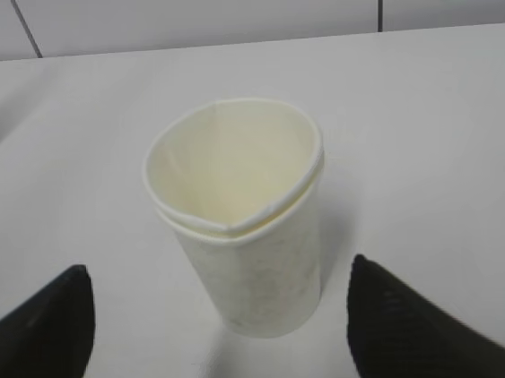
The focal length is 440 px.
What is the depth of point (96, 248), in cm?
27.9
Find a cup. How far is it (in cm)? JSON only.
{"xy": [231, 174], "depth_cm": 20.8}
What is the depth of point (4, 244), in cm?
30.4
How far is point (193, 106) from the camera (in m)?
0.385
